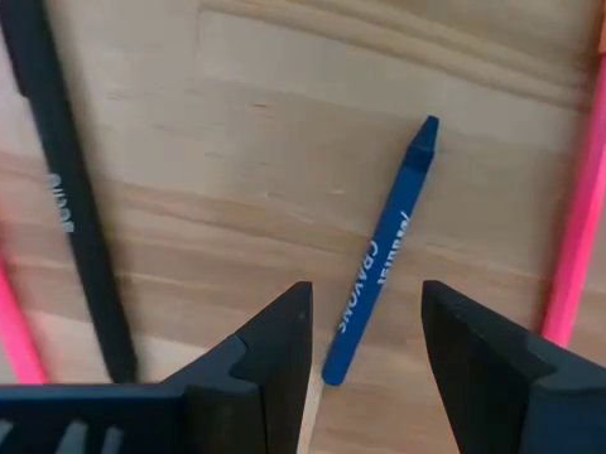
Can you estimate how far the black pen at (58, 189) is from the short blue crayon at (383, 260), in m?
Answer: I'd say 0.099m.
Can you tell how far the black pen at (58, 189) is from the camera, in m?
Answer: 0.126m.
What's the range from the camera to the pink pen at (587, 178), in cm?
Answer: It's about 10.7cm away.
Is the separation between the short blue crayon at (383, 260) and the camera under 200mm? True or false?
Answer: true
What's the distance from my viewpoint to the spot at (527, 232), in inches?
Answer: 4.6in.
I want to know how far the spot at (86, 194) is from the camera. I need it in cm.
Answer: It's 12.7cm away.
